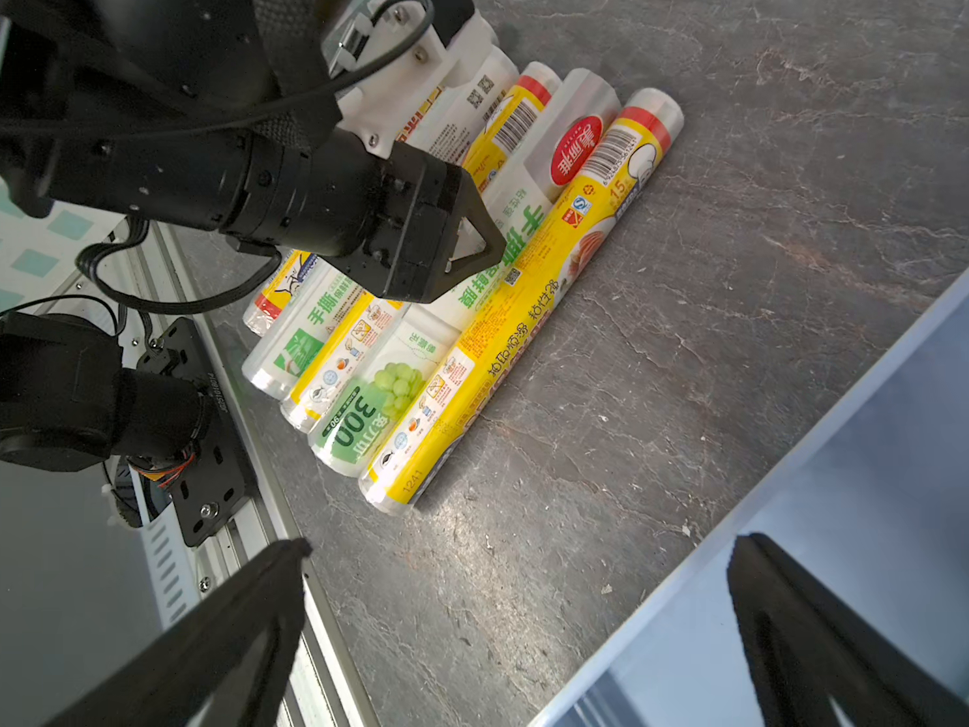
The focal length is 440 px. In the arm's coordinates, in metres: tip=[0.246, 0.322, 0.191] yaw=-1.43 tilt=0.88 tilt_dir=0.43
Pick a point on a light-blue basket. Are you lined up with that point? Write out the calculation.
Light-blue basket: pixel (960, 491)
Where the gripper would land if lowered vertically: (616, 533)
Error right in the image ≈ 0.163 m
Error up in the image ≈ 0.020 m
Image right, in the arm's axes = (cos(yaw), sin(yaw)) = (cos(-1.43), sin(-1.43)) = (0.140, -0.990)
Image up, in the arm's axes = (-sin(yaw), cos(yaw)) = (0.990, 0.140)
Move = error right × image right + error up × image up = 0.163 × (0.140, -0.990) + 0.020 × (0.990, 0.140) = (0.043, -0.159) m
New position = tip + move = (0.246, 0.322) + (0.043, -0.159) = (0.289, 0.163) m
Length of the move = √(0.043² + (-0.159)²) = 0.165 m
Lined up (within 0.02 m)? 0.165 ≥ 0.02, so no
